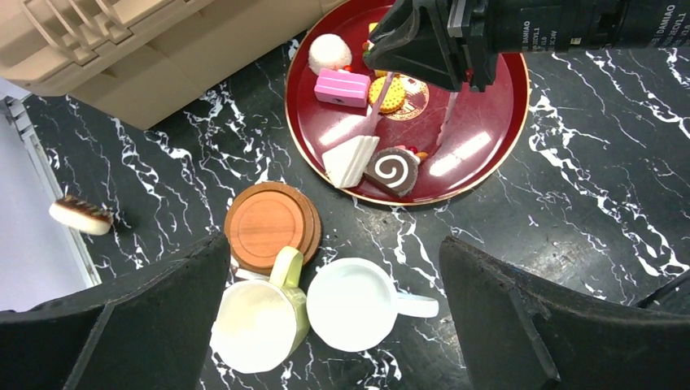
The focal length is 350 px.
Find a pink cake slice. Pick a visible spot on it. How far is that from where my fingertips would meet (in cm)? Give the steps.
Where the fingertips would meet: at (332, 240), depth ≈ 14.9 cm
Pink cake slice: at (341, 88), depth ≈ 44.2 cm
Ahead = object depth - fingertip depth = 44.2 - 14.9 = 29.3 cm
Right of the fingertips ≈ 0.6 cm
Down from the fingertips ≈ -15.5 cm
Straight-line distance = √(ahead² + right² + down²) = √(29.3² + 0.6² + (-15.5)²) = 33.2 cm
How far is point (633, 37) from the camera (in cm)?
17.0
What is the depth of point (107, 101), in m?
0.408
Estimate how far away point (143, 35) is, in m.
0.338
